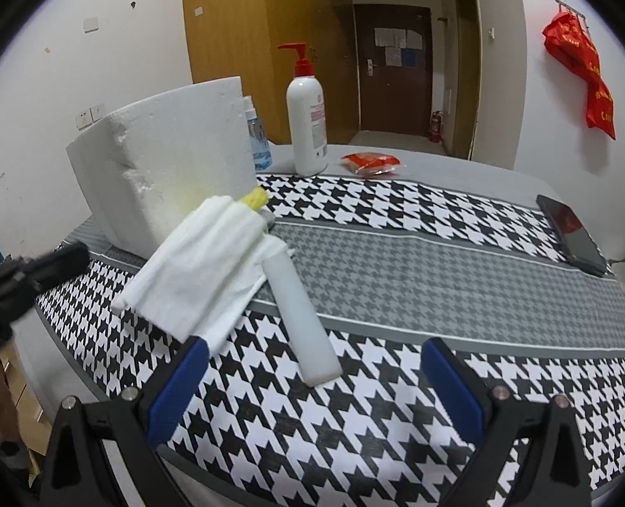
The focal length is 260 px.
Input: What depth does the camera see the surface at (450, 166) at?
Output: 14.6in
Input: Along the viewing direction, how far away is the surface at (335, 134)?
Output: 93.8in
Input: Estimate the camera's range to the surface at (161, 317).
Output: 5.6in
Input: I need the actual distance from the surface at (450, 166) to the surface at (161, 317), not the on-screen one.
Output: 17.5in
